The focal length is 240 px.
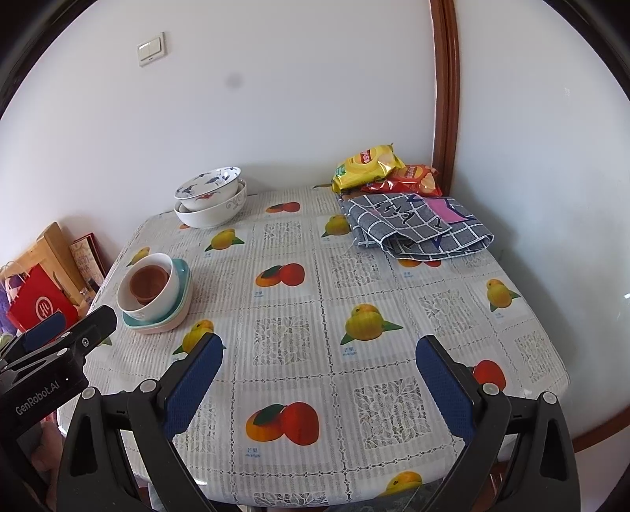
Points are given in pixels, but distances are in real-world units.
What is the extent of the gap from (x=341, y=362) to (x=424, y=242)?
0.266 m

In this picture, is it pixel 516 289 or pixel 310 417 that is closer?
pixel 310 417

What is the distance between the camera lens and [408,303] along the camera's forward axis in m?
0.348

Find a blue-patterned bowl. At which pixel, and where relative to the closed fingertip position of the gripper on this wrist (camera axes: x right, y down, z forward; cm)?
(208, 184), offset (-31.1, -27.1, 46.8)

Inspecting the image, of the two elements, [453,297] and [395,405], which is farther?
[453,297]

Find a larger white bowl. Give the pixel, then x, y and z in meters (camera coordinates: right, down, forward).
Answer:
(210,214), at (-0.243, -0.120, 0.493)

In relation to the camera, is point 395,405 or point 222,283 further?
point 222,283

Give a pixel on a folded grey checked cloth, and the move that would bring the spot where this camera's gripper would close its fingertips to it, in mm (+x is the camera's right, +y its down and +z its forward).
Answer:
(414, 228), offset (179, -114, 307)

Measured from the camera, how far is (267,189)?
680mm

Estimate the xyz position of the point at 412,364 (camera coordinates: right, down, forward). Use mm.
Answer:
(116, 120, 274)

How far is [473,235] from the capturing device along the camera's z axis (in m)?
0.389

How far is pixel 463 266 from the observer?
1.280 ft

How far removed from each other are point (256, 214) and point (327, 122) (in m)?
0.321

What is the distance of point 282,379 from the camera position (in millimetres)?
275

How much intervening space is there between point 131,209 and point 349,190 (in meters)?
0.716

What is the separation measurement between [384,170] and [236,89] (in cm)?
44.5

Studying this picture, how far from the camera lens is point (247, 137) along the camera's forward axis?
57.5 cm

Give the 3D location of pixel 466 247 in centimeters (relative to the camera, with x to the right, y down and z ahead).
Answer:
(27.4, -4.0, 39.6)

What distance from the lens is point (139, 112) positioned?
1.456ft

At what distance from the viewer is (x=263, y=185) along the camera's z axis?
26.39 inches
